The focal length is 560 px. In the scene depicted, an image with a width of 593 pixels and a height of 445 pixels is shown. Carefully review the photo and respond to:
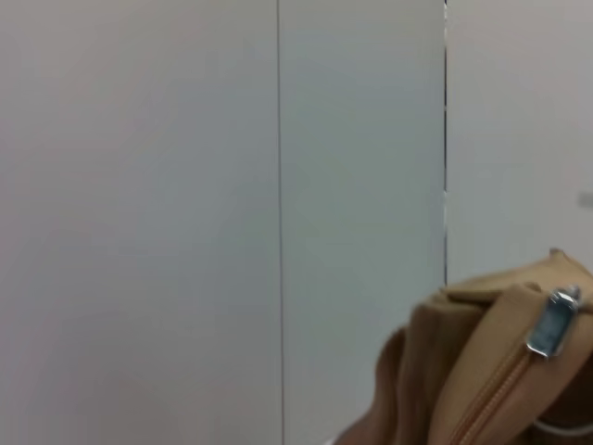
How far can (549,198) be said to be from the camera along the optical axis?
0.840 metres

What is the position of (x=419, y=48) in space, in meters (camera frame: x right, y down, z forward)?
(0.187, -0.256, 0.826)

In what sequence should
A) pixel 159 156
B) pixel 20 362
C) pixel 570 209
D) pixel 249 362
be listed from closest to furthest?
pixel 20 362 → pixel 159 156 → pixel 249 362 → pixel 570 209

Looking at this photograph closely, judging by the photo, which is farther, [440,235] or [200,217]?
[440,235]

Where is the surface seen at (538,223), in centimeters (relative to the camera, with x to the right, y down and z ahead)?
(37.2, -0.2, 85.2)

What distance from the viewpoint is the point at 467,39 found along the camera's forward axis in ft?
2.877

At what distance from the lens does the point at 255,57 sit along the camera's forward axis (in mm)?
536

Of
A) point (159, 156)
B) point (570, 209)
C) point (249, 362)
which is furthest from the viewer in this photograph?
point (570, 209)

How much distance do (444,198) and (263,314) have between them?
1.594ft

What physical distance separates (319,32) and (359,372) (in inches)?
16.26

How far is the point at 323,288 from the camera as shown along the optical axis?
2.114 ft

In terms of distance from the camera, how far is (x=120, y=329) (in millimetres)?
418

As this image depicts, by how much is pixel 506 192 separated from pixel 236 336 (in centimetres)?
54.2

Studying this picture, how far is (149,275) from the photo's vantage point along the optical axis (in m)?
0.438

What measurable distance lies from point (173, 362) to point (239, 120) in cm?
22.2

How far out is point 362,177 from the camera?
70.9cm

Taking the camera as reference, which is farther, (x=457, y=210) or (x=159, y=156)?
(x=457, y=210)

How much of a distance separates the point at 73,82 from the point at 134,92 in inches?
1.98

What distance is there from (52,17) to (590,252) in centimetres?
75.5

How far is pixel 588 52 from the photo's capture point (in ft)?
2.579

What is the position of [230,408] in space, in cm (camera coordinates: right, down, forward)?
(-5.5, 16.7, 51.6)

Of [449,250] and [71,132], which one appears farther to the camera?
[449,250]

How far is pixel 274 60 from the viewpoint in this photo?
56.0 centimetres
